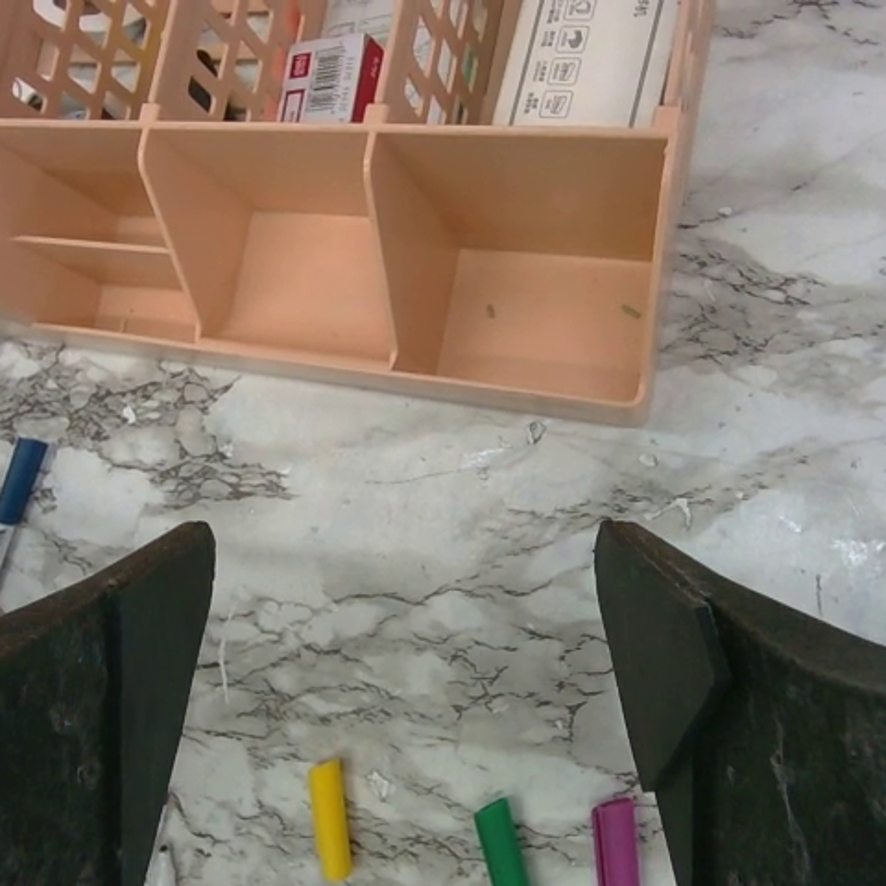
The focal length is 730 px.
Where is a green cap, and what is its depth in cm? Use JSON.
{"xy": [493, 820], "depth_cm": 24.8}
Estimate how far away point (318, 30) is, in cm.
30.5
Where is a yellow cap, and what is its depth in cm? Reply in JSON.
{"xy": [329, 811], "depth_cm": 26.7}
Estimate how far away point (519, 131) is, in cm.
19.2
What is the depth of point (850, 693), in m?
0.061
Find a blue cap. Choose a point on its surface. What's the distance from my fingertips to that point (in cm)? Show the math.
Where the fingertips would meet: at (403, 535), depth: about 14.9 cm
Blue cap: at (30, 453), depth: about 33.0 cm
Ahead = object depth - fingertip depth = 33.0 - 14.9 = 18.1 cm
Right of the fingertips: about -17.9 cm
Down from the fingertips: about -1.5 cm
Straight-line distance = sqrt(ahead^2 + right^2 + down^2) = sqrt(18.1^2 + (-17.9)^2 + (-1.5)^2) = 25.5 cm
